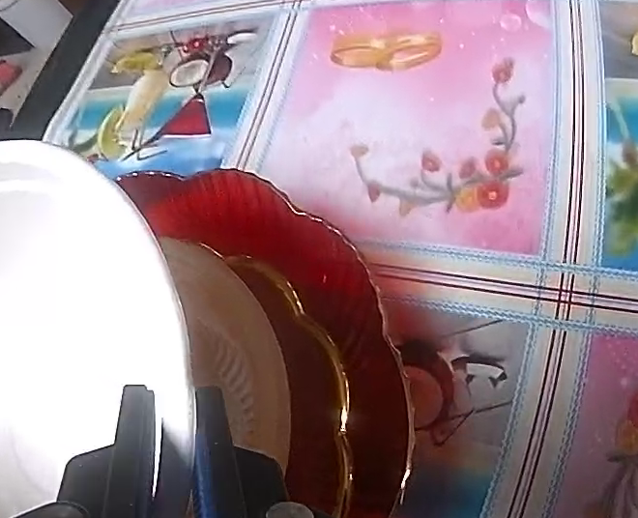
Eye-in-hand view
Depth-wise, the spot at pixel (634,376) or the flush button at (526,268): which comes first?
can't see any flush button

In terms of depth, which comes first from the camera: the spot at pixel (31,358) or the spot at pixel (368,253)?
the spot at pixel (31,358)

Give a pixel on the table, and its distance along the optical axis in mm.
(440,126), 235 mm

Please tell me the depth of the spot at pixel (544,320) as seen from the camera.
roughly 187 mm

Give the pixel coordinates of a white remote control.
white remote control not visible

